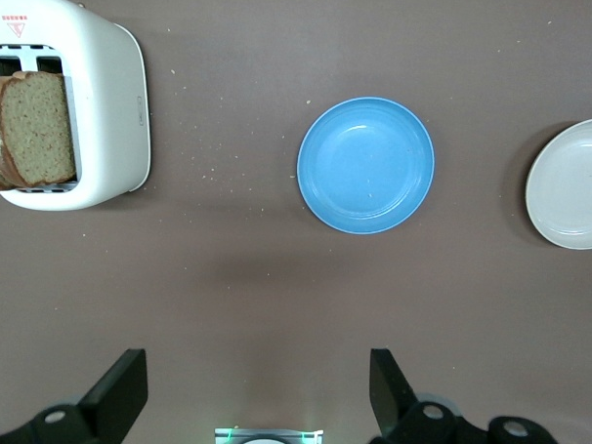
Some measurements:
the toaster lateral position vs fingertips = Left 0.239 m.
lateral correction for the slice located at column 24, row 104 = Left 0.228 m.
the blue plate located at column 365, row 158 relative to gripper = Right 0.131 m; up 0.109 m; forward 0.406 m.
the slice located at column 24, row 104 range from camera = 0.345 m.
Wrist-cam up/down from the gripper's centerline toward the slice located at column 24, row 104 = Up.
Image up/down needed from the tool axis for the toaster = Up.
